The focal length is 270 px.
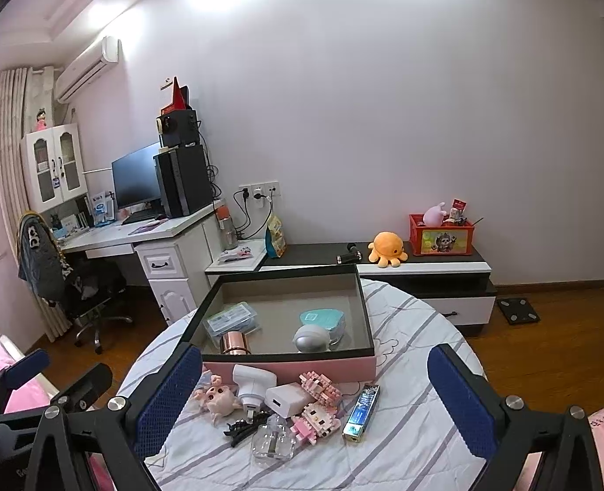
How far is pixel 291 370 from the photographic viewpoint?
0.319 meters

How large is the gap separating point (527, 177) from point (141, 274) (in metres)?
2.980

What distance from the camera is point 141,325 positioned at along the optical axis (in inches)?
67.03

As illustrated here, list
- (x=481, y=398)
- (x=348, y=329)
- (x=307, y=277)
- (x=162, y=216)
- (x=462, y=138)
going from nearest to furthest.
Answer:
(x=481, y=398) → (x=348, y=329) → (x=307, y=277) → (x=462, y=138) → (x=162, y=216)

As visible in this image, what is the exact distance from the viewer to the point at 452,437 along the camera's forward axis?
0.208 m

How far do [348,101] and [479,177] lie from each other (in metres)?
0.844

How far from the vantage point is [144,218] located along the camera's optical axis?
1528mm

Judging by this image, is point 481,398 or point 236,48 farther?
point 236,48

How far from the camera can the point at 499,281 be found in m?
1.449

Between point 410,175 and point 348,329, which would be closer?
point 348,329

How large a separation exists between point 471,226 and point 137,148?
2207 mm

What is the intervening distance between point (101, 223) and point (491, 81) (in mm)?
2990

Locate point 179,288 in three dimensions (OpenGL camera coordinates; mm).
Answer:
(-633, -210, -1285)

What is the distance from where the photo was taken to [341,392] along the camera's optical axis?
0.308 m

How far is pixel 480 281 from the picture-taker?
112.9 centimetres

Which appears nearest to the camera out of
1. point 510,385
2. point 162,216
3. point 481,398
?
point 481,398

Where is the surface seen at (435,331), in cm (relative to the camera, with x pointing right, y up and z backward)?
(21.4, -13.4, -37.9)

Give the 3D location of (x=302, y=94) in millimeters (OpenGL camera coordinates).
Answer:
(-5, 830, -1321)

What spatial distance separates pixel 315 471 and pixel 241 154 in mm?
1565

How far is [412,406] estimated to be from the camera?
0.263 meters

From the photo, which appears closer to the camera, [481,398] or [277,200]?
[481,398]

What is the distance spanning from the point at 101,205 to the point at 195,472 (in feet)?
7.767

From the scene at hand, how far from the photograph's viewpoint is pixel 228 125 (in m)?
1.458
